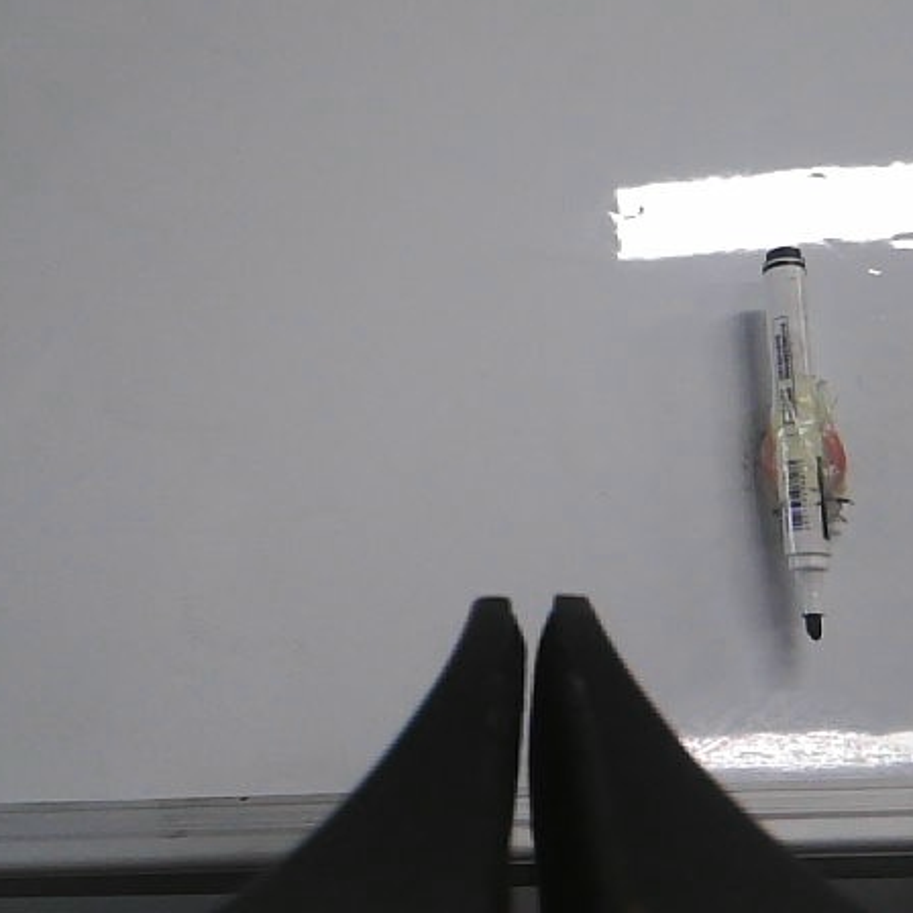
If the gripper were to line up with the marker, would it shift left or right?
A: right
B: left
A
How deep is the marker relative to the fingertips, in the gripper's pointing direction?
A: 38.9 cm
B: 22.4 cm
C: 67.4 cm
B
